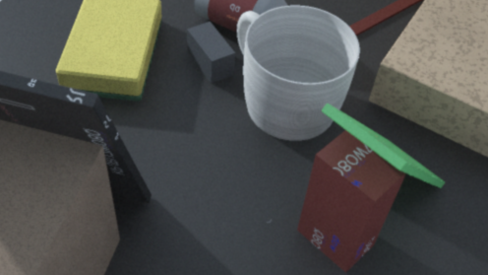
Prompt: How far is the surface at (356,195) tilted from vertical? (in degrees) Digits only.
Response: 0

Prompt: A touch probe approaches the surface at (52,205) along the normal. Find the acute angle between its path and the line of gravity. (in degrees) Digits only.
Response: 0

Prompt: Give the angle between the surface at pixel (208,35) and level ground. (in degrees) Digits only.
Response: 0

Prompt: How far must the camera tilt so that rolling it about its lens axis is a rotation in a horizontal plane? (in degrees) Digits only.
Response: 39

